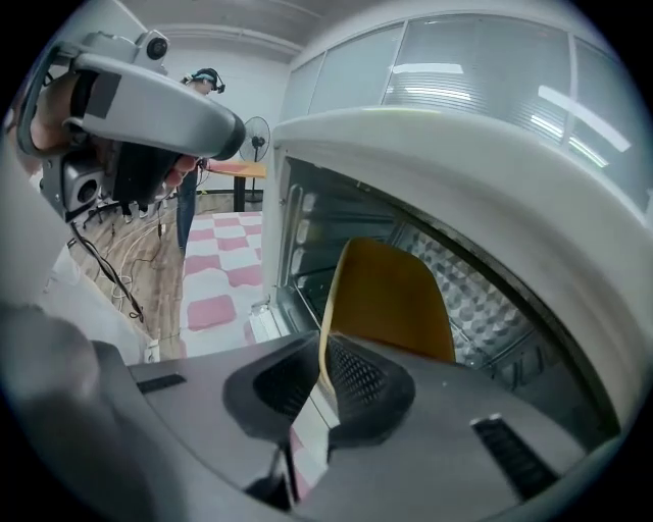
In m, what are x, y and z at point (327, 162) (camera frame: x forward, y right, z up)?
(0.072, 0.000, 0.050)

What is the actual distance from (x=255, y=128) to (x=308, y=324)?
2.94 meters

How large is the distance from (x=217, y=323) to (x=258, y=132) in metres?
2.90

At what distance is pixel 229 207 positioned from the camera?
2.10 meters

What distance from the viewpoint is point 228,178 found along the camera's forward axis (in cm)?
214.6

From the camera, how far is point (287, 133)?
9.3cm

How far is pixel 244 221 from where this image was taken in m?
0.48

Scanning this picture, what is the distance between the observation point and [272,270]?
0.19m

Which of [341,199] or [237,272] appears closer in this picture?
[341,199]

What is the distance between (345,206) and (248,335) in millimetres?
238

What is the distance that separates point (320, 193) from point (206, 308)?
263 millimetres

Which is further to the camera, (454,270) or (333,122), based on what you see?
(454,270)

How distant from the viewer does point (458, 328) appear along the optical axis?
8.03 inches

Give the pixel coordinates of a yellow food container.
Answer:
[394, 297]

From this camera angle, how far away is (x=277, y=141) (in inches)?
4.29

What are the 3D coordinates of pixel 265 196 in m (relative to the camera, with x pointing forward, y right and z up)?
(0.146, -0.064, 0.064)

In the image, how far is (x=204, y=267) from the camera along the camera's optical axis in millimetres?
283

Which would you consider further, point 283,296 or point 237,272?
point 237,272
